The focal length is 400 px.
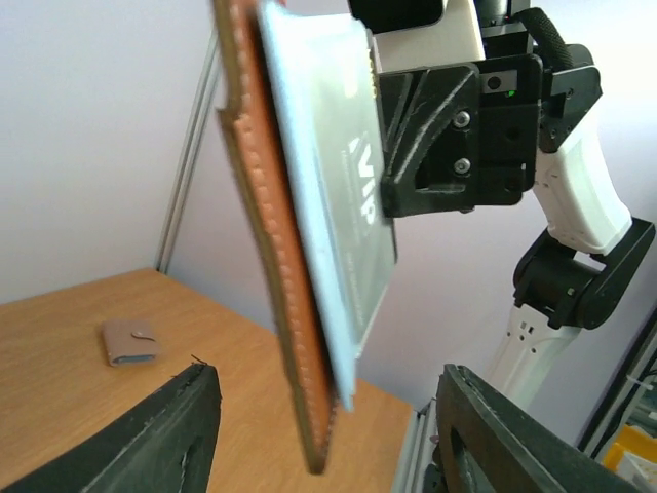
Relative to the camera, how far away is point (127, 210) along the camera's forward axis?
87.0 centimetres

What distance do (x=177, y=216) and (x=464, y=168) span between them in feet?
3.021

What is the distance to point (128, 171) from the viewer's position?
0.831 metres

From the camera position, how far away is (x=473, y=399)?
74 mm

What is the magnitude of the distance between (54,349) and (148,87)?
51.1 centimetres

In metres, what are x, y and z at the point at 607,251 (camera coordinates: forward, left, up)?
(0.408, -0.289, -0.008)

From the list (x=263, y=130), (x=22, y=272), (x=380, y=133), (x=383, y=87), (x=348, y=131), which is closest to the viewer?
(x=263, y=130)

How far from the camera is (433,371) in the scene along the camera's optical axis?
0.852 meters

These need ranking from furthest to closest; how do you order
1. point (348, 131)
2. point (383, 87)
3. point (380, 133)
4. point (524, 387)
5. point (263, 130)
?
point (524, 387), point (383, 87), point (380, 133), point (348, 131), point (263, 130)

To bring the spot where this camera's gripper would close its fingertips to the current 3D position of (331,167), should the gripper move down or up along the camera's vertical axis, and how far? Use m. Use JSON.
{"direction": "up", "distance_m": 0.050}

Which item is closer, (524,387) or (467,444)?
(467,444)

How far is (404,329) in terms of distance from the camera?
856 millimetres

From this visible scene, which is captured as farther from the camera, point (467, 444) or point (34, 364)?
point (34, 364)

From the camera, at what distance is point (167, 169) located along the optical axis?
0.932 meters

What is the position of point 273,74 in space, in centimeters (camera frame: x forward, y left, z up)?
(6.2, 0.8, 2.6)

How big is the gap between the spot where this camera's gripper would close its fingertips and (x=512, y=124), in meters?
0.155

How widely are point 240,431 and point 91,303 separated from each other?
1.333 ft

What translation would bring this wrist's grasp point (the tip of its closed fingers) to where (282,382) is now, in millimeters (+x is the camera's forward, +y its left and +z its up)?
(652, 80, -225)

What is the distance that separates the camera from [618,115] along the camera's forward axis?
26.77 inches

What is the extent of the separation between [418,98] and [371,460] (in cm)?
62.2

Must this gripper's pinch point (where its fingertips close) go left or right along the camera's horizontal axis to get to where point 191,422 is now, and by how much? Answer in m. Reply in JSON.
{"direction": "left", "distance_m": 0.027}

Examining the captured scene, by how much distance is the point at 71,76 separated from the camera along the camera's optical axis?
0.650 m

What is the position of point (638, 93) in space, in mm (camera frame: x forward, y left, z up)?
(667, -524, 251)

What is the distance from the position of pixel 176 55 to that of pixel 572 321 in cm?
84.3

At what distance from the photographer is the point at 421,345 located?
2.791ft

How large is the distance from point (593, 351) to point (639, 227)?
44.1 centimetres

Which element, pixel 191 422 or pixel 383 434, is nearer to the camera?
pixel 191 422
